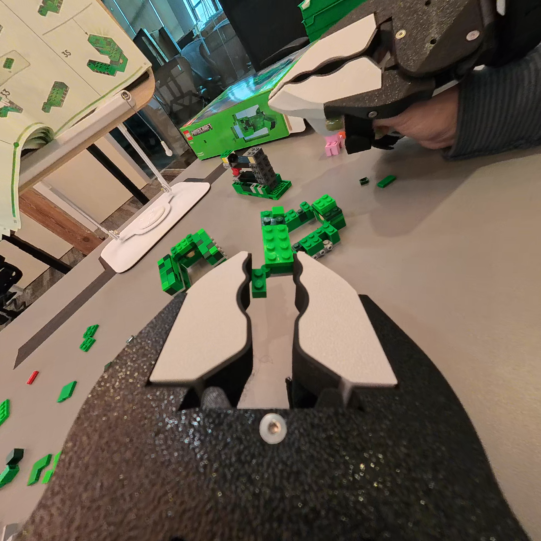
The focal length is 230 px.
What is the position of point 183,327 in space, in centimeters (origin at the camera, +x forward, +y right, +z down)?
(7.8, -3.0, 2.0)

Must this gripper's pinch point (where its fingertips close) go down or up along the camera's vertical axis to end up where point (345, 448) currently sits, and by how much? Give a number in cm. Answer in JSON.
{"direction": "down", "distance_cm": 4.5}

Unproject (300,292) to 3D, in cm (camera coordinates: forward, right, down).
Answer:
(9.9, 1.3, 1.0)

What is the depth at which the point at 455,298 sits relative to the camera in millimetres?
141

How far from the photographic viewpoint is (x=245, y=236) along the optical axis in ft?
0.92

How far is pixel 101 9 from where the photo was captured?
12.48 inches

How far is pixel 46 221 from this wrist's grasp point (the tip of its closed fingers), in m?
2.50

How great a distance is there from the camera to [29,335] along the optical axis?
37.3 cm

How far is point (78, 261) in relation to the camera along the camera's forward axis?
261.9cm

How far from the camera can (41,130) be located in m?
0.27

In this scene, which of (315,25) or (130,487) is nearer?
(130,487)

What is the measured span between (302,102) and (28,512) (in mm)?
390

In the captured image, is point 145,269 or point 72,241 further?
point 72,241

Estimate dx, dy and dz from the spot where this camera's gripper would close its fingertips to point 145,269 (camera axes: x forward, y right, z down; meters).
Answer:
(0.198, -0.188, 0.007)

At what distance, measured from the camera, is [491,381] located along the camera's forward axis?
11.2 centimetres

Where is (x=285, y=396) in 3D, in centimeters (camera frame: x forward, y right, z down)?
(14.9, 1.0, 8.3)

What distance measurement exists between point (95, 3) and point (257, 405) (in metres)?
0.54

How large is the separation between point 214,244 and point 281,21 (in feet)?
4.68

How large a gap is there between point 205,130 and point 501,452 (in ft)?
1.92

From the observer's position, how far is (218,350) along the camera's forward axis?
0.07 meters

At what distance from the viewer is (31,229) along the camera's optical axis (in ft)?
8.87

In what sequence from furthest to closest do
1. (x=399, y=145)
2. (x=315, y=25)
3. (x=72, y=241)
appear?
1. (x=72, y=241)
2. (x=315, y=25)
3. (x=399, y=145)

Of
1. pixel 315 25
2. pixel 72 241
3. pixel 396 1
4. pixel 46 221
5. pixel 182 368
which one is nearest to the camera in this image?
pixel 182 368

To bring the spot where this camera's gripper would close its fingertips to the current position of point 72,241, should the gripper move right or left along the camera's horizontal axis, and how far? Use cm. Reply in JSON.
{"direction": "left", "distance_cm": 172.6}

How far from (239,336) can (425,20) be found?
0.23 m

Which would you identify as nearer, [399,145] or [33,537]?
[33,537]

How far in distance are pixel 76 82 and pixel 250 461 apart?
47.2cm
